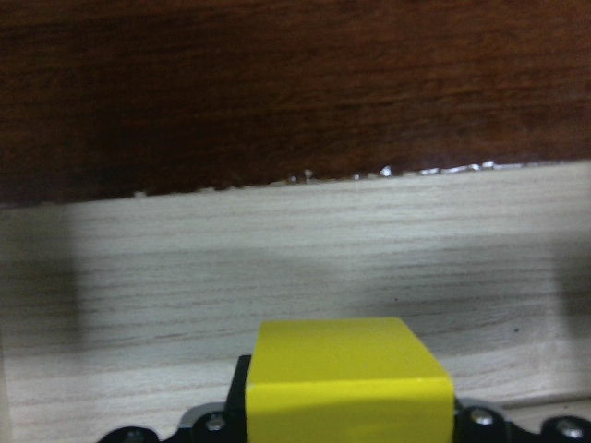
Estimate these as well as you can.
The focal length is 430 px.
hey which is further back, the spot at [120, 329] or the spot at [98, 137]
spot at [120, 329]
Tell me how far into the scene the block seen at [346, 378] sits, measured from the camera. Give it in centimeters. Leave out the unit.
10.6
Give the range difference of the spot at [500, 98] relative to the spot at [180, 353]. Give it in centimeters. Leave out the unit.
-8.1
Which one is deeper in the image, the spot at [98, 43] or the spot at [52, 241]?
spot at [52, 241]
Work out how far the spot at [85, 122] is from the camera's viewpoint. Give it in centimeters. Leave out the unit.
11.2
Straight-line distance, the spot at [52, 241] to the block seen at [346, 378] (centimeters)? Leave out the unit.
15.3
